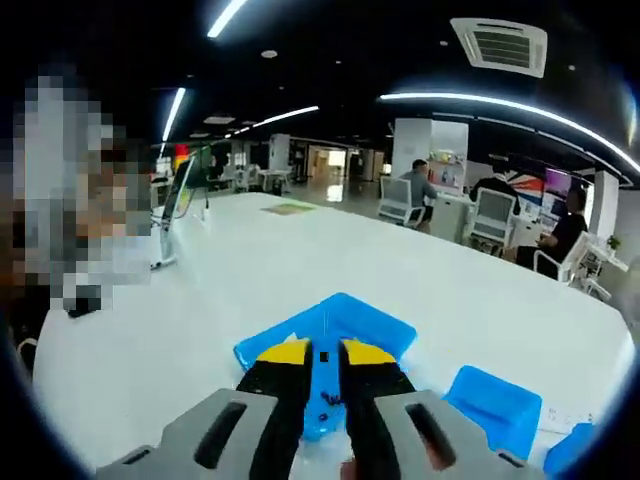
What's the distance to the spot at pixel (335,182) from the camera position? ~4.38 metres
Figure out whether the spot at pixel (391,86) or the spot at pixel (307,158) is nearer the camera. the spot at pixel (391,86)
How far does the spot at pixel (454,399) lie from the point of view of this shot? ~0.13 metres
